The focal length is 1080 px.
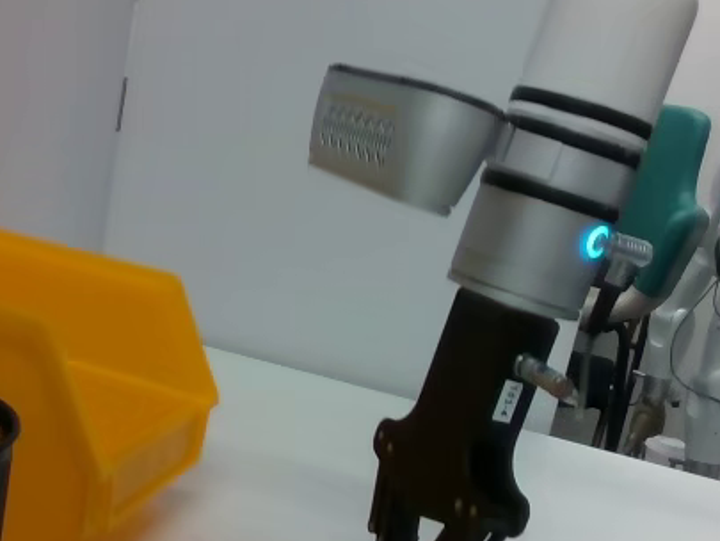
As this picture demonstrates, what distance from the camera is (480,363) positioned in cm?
42.1

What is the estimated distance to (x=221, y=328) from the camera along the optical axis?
2.990 feet

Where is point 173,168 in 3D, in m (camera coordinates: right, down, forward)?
(-0.156, -0.086, 0.905)

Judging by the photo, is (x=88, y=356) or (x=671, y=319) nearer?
(x=88, y=356)

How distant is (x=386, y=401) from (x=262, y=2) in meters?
0.328

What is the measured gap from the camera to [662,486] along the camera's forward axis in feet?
2.552

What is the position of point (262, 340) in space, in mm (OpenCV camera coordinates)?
(-82, 59, 904)

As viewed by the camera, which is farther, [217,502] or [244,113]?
[244,113]

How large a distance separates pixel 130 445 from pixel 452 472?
154 mm

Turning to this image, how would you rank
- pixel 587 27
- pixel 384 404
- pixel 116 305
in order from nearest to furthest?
pixel 587 27 → pixel 116 305 → pixel 384 404

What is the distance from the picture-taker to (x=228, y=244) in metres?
0.902

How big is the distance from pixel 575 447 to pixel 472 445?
0.426 m

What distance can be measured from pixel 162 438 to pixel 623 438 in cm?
212.0

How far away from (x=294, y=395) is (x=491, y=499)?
39.9 cm

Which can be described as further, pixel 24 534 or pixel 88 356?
pixel 88 356

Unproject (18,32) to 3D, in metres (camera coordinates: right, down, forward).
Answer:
(-0.226, -0.157, 0.719)

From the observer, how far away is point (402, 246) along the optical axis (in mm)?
869

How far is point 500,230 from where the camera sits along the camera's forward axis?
418 millimetres

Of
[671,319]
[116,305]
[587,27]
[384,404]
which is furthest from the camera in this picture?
[671,319]

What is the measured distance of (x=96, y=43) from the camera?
0.839 m

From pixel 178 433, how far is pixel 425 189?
0.215 metres

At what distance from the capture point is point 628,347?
237.7cm

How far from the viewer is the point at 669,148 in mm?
1792
